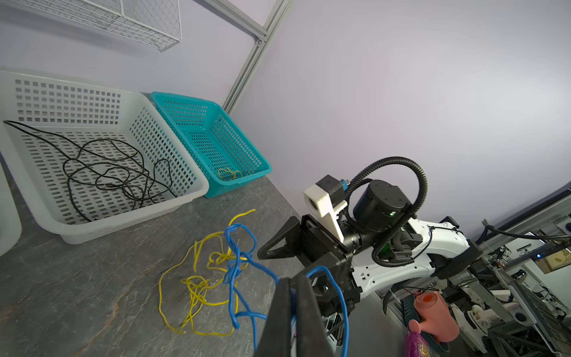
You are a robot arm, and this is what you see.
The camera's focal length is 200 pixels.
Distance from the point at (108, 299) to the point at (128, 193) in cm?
Roughly 20.0 centimeters
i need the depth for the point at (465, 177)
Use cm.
Roughly 64.4 centimeters
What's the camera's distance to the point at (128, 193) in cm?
Roughly 44.2 centimeters
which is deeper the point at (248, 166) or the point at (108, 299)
The point at (248, 166)
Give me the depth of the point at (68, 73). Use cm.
Roughly 46.0 centimeters
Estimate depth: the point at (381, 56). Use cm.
Roughly 67.5 centimeters
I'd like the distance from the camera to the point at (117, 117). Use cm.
Roughly 52.7 centimeters
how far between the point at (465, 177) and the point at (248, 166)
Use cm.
Roughly 72.5 centimeters
